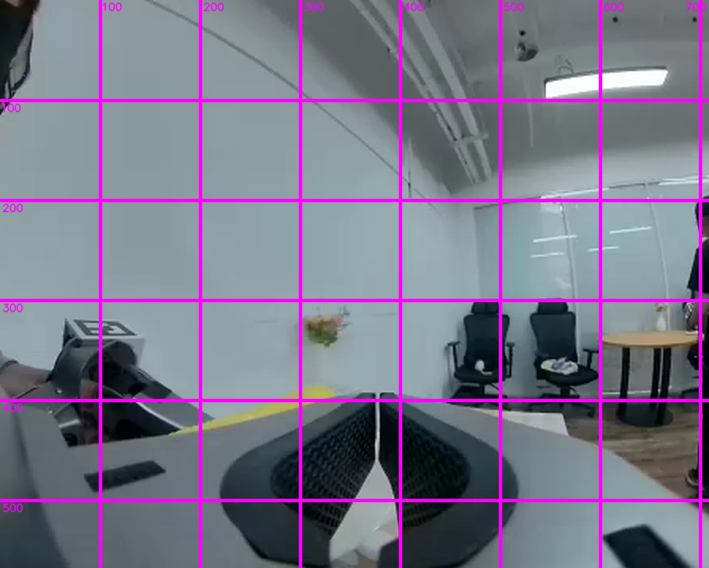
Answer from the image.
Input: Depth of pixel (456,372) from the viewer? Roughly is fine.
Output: Looks like 2.1 m.
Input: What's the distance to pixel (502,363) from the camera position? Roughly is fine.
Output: The depth is 2.1 m.
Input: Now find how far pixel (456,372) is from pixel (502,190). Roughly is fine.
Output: My estimate is 2.2 m.
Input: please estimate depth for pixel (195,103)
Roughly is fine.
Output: About 0.6 m from the camera.
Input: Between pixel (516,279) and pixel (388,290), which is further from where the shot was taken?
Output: Pixel (516,279) is farther.
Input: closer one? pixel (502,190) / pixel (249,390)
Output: Pixel (249,390) sits closer.
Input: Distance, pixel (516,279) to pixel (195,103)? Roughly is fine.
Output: Estimated: 3.1 m.
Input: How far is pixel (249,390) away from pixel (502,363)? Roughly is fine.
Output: I get 2.3 m.
